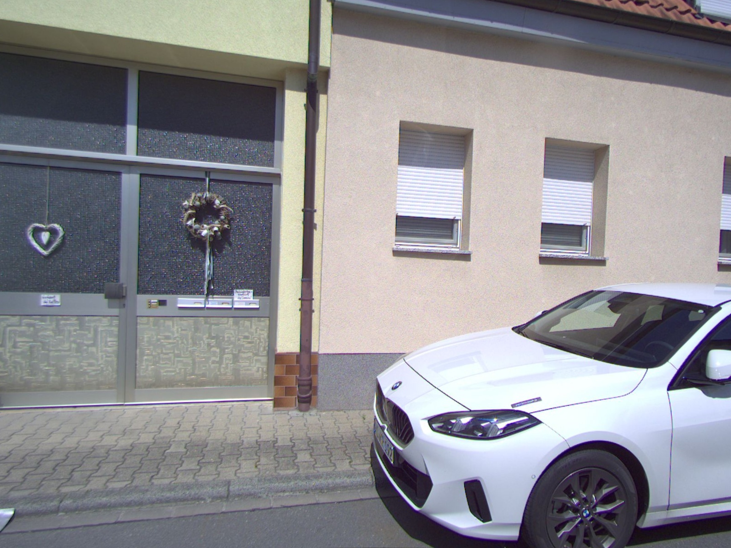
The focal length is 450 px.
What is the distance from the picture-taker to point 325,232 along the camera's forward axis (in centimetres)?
454

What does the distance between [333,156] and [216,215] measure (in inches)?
51.5

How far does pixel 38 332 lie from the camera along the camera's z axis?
4.33 m

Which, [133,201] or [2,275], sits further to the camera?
[2,275]

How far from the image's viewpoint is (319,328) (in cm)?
456

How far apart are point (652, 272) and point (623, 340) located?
71.0 inches

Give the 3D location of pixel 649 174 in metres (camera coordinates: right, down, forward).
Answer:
(3.41, -1.15, 5.32)

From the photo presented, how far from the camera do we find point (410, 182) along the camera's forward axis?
4967 millimetres

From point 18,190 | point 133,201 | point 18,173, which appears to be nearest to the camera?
point 133,201

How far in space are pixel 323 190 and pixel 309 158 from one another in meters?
0.35

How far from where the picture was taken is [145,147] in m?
4.50

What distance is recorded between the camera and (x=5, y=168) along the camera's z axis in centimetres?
489

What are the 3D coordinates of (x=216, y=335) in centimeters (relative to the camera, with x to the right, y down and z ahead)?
(-153, 62, 469)

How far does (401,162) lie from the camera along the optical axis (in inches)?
196

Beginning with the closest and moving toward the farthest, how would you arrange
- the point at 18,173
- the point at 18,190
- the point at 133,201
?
the point at 133,201 < the point at 18,173 < the point at 18,190

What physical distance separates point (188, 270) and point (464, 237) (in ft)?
9.45

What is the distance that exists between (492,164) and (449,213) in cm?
68

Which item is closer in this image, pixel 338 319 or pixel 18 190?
pixel 338 319

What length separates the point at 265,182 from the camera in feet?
15.3

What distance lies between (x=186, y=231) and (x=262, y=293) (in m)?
0.95

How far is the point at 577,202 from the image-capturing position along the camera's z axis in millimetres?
5462

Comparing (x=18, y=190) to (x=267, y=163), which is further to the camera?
(x=18, y=190)

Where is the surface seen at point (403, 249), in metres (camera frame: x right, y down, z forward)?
(0.39, -0.25, 4.71)
